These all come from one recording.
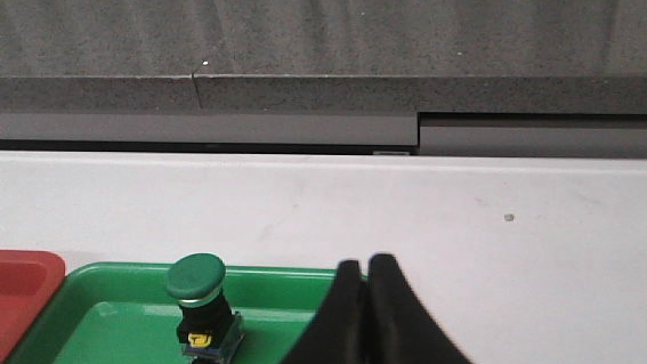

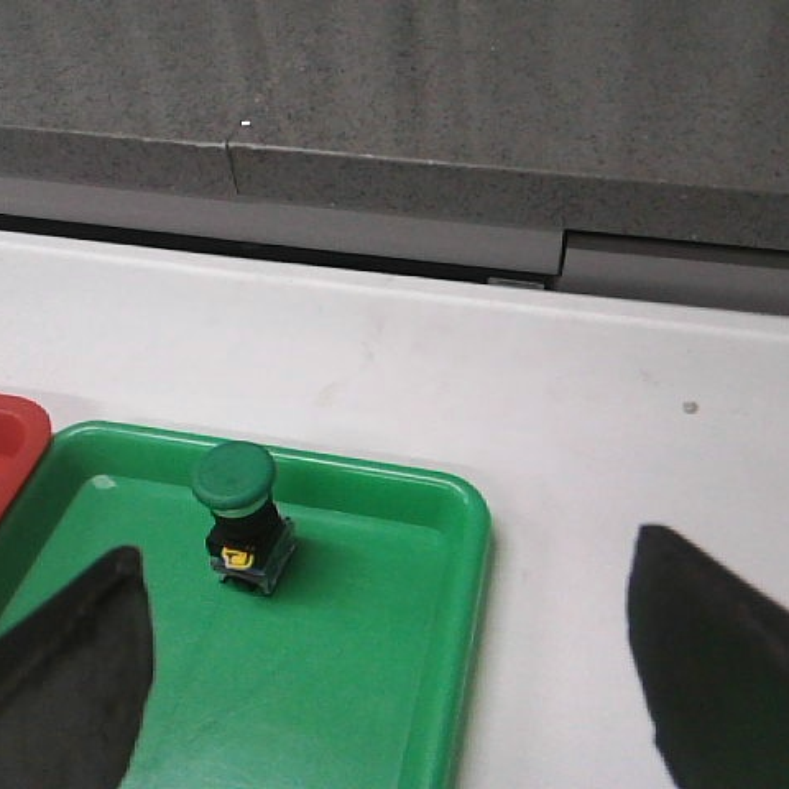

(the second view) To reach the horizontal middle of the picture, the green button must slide right.
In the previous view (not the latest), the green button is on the left.
